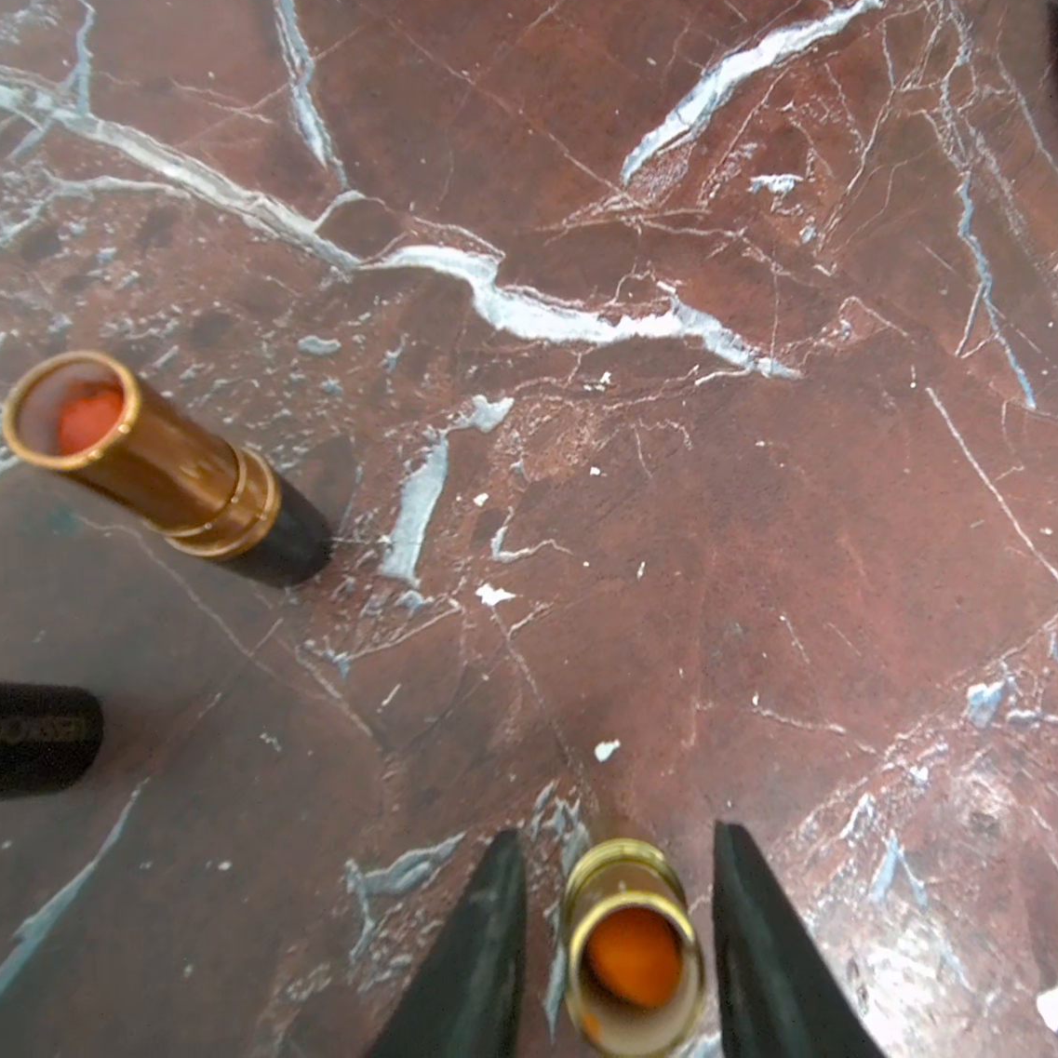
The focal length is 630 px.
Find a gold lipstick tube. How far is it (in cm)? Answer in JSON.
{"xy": [201, 486], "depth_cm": 10.0}
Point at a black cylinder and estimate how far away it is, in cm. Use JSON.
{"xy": [20, 753], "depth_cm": 11.2}
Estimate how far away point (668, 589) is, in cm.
14.6
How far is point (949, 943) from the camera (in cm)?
12.7
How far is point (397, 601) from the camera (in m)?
0.14
